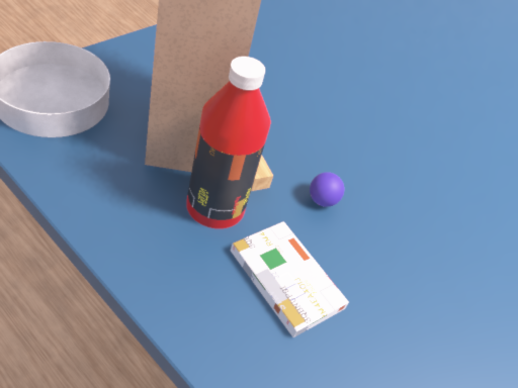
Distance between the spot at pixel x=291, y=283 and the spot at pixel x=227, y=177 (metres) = 0.124 meters
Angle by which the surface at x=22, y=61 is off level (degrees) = 87 degrees
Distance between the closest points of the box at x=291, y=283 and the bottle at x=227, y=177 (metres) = 0.027 meters
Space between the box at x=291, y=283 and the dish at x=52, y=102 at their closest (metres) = 0.229 meters
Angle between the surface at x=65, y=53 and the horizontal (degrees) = 88 degrees
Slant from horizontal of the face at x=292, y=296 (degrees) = 0 degrees
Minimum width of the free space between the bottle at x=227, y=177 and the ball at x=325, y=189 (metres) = 0.075 meters
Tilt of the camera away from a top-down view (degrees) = 43 degrees
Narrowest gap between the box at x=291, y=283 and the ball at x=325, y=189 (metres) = 0.052 meters
